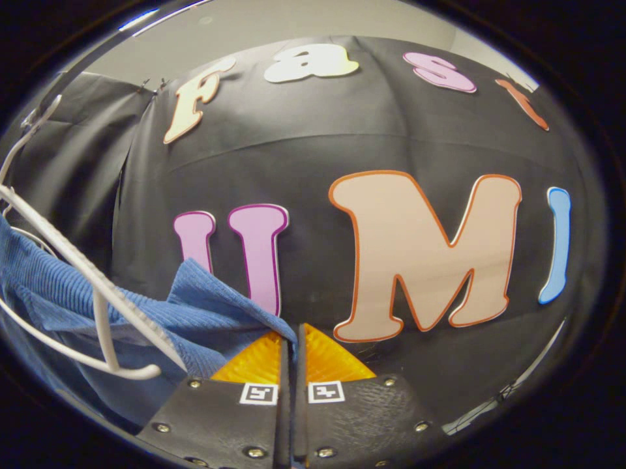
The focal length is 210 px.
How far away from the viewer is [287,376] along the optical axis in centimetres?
7.3

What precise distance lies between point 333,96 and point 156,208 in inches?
20.61

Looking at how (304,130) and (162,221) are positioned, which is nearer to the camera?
(304,130)

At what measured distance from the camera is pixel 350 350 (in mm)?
306

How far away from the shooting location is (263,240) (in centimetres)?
33.4

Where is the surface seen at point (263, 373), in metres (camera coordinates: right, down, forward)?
(-0.021, 0.073, 0.074)

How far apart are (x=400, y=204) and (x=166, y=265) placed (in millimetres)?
513

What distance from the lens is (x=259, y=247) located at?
33.8 centimetres

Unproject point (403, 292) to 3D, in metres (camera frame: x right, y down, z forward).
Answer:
(0.134, 0.094, 0.271)

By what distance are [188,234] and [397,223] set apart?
0.411 metres

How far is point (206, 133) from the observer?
398 mm

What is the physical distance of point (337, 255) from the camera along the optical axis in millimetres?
305

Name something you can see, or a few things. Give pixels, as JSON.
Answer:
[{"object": "blue garment", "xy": [200, 306]}]

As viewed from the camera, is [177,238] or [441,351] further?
[177,238]

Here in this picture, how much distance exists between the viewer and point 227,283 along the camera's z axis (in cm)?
37.3

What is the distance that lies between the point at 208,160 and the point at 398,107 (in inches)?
15.97

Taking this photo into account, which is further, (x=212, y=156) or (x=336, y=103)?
(x=212, y=156)

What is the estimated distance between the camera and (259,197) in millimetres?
341
